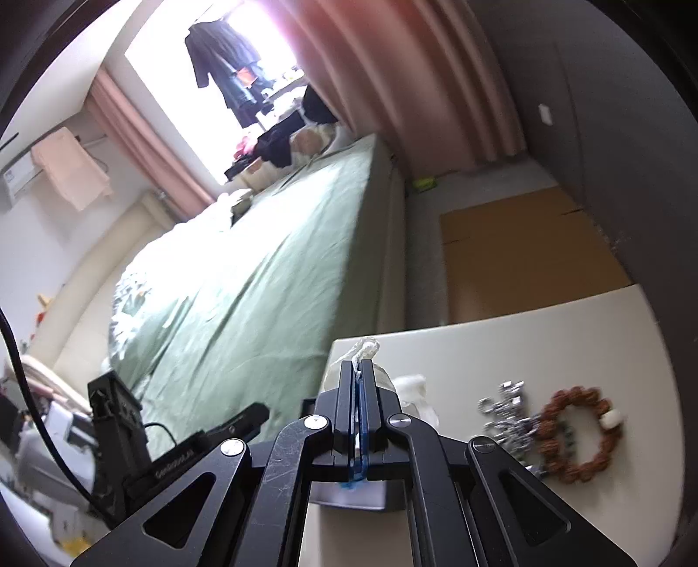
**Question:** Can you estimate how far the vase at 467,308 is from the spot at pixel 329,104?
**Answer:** no vase in view

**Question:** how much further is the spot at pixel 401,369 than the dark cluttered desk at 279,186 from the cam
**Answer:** no dark cluttered desk visible

**Question:** Can you see the tabletop?
**Answer:** yep

**Question:** For this image, determine the depth of the spot at pixel 425,165.
**Answer:** 54.4 in

